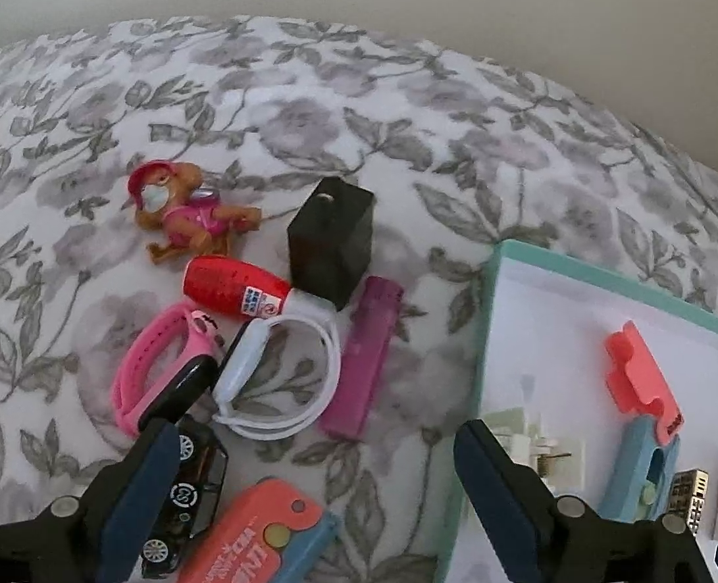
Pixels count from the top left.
Operator: Point 424,85 and the coral-and-blue card toy at 250,556: which one is nearer to the camera?
Robot: the coral-and-blue card toy at 250,556
Operator: camera to the black block at 332,240 distance pls
In metres, please.
Robot: 0.165m
Operator: Tell me the distance between the camera and the toy dog at 184,210. In metres, please.
Robot: 0.199m
Operator: What's the length of the vector from the purple lighter at 362,358 to the black block at 332,240 in metres?
Robot: 0.056m
Operator: Which has more distance from the camera: the black toy car at 184,500 or the purple lighter at 362,358?
Robot: the purple lighter
Operator: Estimate the true distance between the black toy car at 184,500 and the red tube at 237,286. In metres, please.
Robot: 0.098m
